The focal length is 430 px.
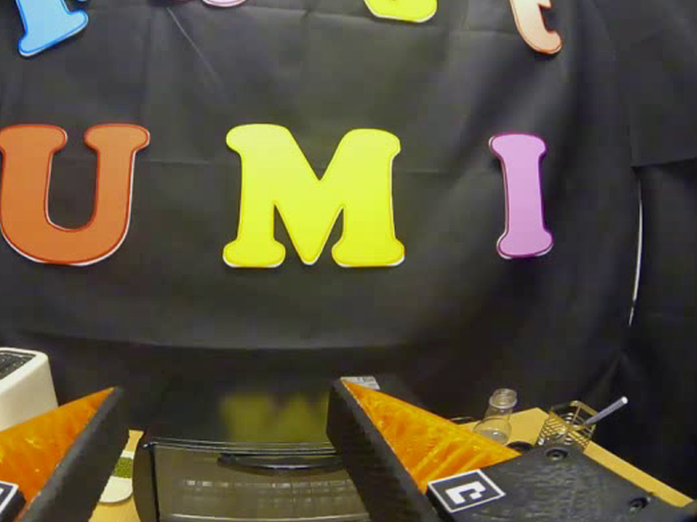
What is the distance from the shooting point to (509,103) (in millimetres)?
843

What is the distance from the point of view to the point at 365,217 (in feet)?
2.584

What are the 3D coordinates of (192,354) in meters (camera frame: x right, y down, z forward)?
(-0.269, 0.199, 0.714)

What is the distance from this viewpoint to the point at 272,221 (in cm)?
74.2

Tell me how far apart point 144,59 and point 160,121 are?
15.1cm

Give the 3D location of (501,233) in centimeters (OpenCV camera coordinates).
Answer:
(31.7, -5.2, 83.2)

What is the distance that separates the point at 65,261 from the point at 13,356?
222mm

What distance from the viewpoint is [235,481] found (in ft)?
1.226

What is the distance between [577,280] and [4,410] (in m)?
1.068

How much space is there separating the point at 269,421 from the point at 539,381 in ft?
2.204

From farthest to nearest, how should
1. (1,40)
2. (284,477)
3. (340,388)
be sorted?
(1,40), (284,477), (340,388)

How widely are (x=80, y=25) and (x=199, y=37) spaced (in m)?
0.253

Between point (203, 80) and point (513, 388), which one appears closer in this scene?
point (203, 80)

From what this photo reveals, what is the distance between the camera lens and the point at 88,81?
2.004ft

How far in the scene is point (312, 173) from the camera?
2.488 feet

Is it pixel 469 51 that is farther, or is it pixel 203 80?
pixel 469 51

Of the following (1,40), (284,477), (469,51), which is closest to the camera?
(284,477)

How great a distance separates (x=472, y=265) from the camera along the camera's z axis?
822 millimetres

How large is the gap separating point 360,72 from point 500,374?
0.759 meters

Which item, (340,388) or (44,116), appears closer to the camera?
(340,388)

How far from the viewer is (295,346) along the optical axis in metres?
0.755

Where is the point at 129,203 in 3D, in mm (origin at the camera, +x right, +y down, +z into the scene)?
(-379, -111, 666)

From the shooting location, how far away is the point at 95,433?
0.330 ft
